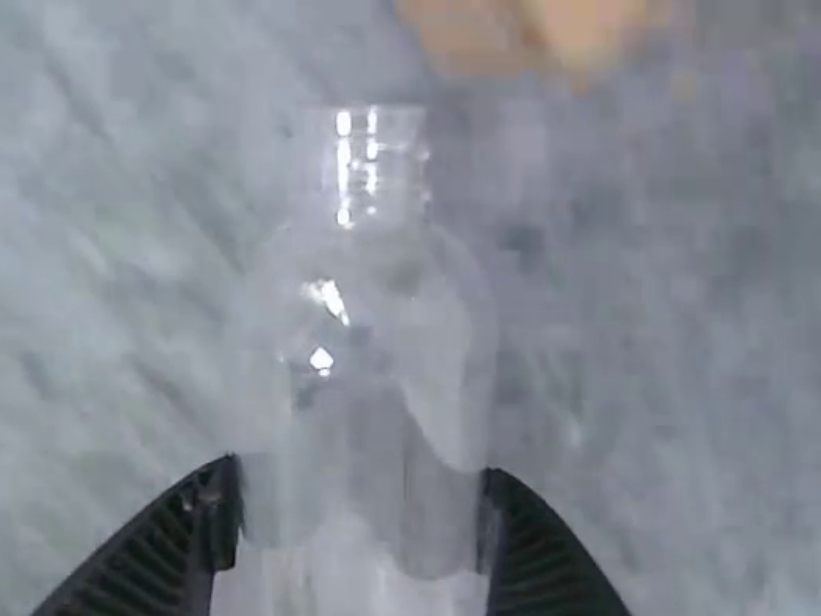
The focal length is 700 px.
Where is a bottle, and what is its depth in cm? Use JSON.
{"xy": [360, 336], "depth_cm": 11.7}
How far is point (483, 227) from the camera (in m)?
0.12
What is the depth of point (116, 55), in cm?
11.0
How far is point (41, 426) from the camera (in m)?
0.14
